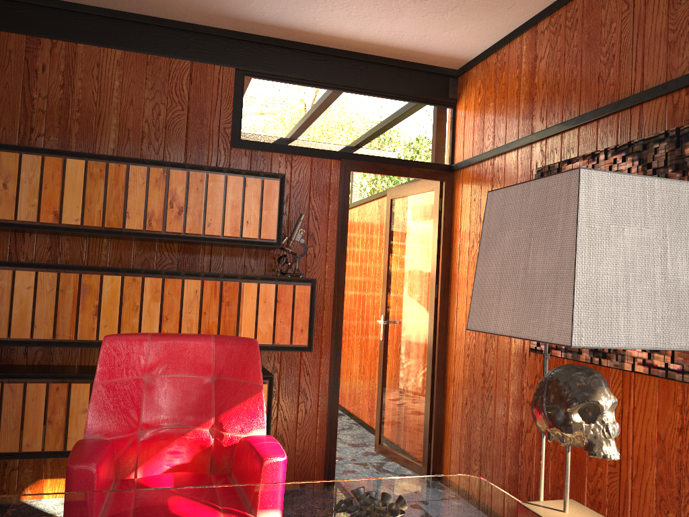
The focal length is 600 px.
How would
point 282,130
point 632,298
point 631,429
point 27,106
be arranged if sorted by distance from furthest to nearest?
point 282,130 > point 27,106 > point 631,429 > point 632,298

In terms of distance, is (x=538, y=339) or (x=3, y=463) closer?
(x=538, y=339)

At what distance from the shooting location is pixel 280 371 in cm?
341

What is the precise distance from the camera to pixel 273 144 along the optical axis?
3.45m

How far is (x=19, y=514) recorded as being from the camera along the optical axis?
1294 mm

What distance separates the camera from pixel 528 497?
9.26 feet

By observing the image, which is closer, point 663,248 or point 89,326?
point 663,248

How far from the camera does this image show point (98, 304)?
287cm

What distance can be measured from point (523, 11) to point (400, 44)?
0.74 meters

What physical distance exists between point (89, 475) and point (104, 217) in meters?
1.58

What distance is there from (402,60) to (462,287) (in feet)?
4.71

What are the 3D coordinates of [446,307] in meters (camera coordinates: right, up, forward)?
(0.64, -0.31, 3.72)

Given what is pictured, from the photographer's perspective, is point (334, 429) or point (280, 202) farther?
point (334, 429)

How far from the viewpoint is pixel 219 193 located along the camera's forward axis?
302 cm

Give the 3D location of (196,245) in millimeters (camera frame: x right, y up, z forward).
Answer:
(-815, 72, 3293)

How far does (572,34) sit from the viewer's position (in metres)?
2.73

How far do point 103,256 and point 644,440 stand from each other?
2.65m

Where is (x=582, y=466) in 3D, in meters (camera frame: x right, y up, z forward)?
(0.99, -0.87, 2.49)

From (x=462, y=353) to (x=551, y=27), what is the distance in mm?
1813

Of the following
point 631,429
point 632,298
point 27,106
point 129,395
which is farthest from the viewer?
point 27,106

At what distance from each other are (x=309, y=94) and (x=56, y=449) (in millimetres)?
2302

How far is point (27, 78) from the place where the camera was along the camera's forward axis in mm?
3069

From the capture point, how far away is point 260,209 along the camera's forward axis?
123 inches
